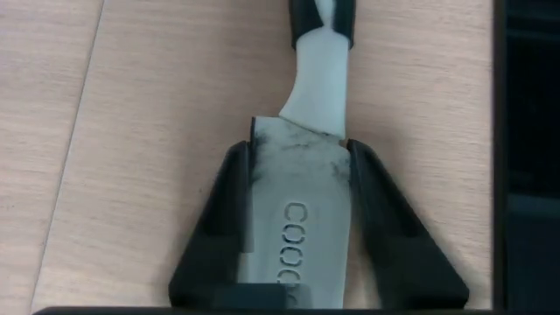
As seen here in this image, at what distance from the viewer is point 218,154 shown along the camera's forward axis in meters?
0.142
